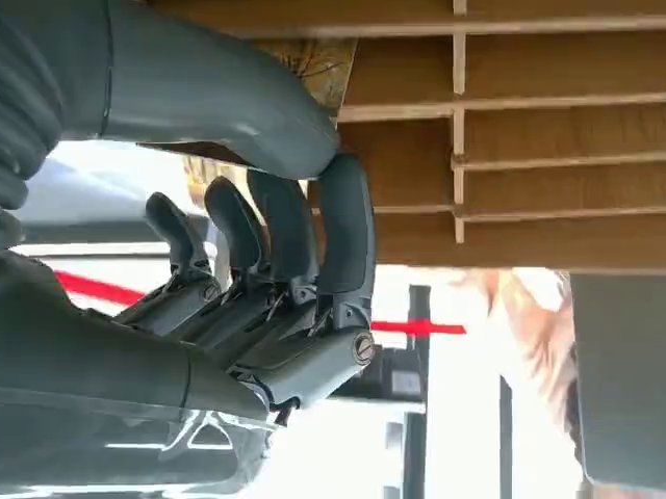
point-to-point distance pixel [526, 82]–pixel [500, 228] (m) = 0.073
pixel [659, 206] camera distance (m) = 0.163
depth of pixel [557, 322] (m) = 0.770
